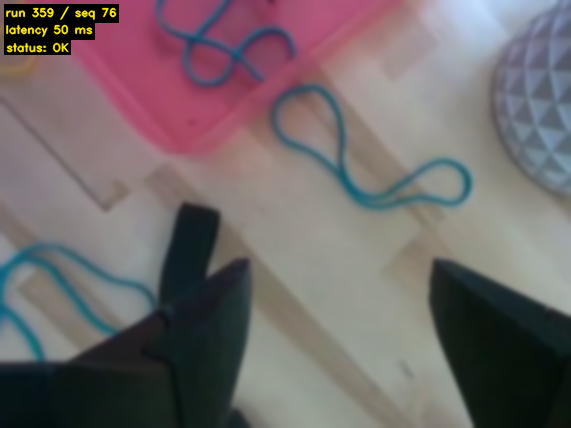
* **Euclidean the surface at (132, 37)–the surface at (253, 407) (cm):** 21.8
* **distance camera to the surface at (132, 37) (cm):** 23.4
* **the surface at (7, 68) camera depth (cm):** 22.6
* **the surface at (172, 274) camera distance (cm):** 21.1
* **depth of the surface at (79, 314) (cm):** 22.1
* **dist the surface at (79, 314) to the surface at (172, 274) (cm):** 5.7
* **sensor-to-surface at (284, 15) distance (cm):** 24.4
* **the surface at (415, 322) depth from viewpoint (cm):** 24.0
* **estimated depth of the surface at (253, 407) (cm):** 22.7
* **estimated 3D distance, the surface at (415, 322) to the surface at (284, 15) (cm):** 20.0
